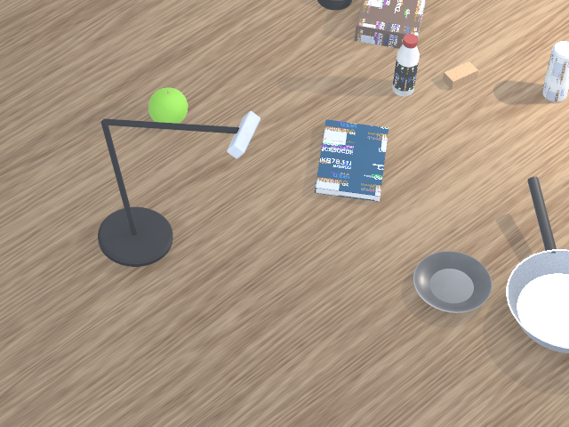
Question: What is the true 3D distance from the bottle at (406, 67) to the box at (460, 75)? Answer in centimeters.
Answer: 14 centimeters

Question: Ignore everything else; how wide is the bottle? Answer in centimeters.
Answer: 5 centimeters

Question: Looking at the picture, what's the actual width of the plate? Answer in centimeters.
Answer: 15 centimeters

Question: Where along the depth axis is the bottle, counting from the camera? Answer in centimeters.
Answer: 373 centimeters

